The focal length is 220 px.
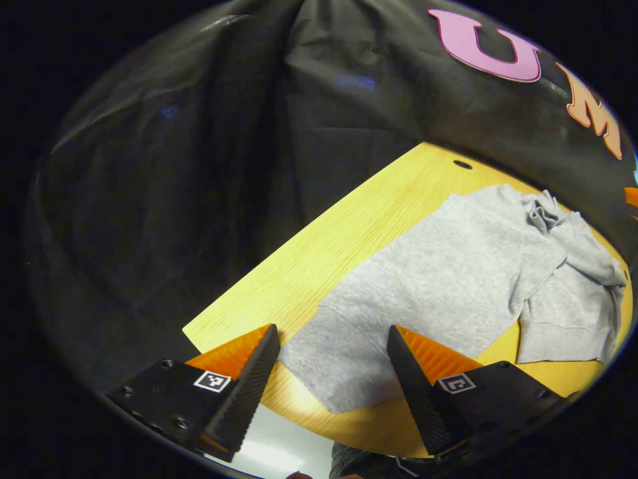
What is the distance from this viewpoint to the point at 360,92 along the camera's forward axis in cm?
46.2

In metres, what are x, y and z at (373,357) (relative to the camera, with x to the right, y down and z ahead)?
(0.037, 0.096, 0.126)

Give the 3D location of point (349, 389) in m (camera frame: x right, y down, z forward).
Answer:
(0.018, 0.115, 0.109)

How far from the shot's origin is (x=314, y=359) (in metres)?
0.129

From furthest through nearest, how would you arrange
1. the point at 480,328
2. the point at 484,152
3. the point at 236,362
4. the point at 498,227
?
the point at 484,152
the point at 498,227
the point at 480,328
the point at 236,362

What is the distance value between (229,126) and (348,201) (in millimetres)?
331

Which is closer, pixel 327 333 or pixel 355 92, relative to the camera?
pixel 327 333

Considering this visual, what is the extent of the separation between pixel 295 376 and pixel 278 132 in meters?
0.646

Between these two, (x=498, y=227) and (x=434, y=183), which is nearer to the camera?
(x=498, y=227)

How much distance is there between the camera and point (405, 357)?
0.096 m

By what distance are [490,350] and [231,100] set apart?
597mm

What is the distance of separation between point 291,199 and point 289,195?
2.2 cm

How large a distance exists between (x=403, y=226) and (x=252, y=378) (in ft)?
0.761

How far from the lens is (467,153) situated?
0.485m

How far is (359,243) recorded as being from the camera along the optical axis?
221 mm

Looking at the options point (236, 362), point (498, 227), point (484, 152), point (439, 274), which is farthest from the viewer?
point (484, 152)

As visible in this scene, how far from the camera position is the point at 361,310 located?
0.518 ft

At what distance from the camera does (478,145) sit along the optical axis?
0.434 metres

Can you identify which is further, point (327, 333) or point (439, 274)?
point (439, 274)

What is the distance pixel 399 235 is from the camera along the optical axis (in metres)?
0.230

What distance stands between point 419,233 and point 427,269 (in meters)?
0.058

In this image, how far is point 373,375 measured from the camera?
4.52 inches

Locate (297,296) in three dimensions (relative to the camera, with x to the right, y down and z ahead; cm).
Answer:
(-1.9, 5.5, 17.5)
